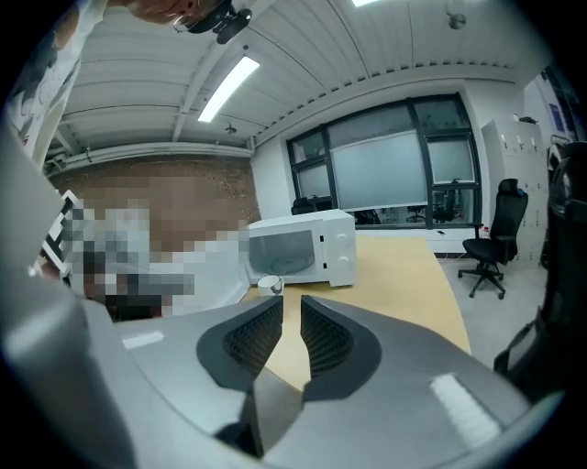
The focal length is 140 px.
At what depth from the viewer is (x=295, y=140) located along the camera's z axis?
2955 millimetres

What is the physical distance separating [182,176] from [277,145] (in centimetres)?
220.6

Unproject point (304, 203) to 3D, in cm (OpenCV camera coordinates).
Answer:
(16.9, -55.3, 259.1)

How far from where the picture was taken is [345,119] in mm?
2190

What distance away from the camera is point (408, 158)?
1785mm

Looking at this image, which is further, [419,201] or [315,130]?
[315,130]

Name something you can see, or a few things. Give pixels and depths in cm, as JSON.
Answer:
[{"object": "cup", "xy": [271, 285], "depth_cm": 44.1}]

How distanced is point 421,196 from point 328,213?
7.952ft

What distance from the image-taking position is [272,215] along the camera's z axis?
11.596ft

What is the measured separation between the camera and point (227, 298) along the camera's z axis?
1.341 feet

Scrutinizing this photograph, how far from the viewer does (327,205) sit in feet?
9.295

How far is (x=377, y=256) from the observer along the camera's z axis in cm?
62.6

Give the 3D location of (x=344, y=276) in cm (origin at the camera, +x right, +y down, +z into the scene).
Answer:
(17.1, 15.1, 45.5)

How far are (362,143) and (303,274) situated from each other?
2749 mm

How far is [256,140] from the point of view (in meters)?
3.113

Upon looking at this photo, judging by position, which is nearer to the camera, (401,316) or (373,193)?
(401,316)

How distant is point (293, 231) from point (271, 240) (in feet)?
1.063

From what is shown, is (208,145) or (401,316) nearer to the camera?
(401,316)
